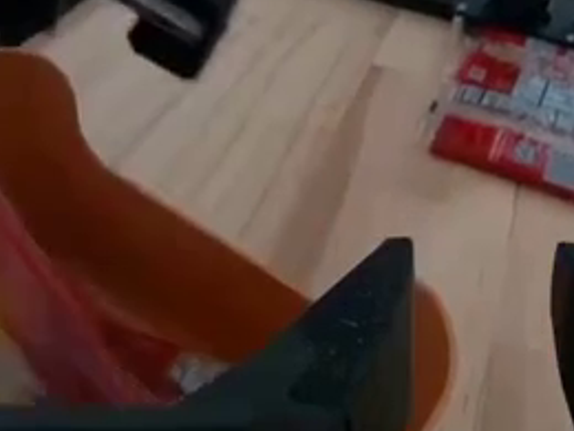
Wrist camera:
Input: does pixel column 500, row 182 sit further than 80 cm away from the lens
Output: Nope
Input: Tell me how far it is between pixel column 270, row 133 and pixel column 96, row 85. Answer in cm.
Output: 13.3 cm
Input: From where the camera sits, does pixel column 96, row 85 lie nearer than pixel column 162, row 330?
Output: Nope
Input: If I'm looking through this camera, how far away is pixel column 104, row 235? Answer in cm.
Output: 38.0 cm
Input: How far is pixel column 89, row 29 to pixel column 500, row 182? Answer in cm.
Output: 35.0 cm
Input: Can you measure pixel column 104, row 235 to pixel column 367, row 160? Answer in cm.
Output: 20.1 cm
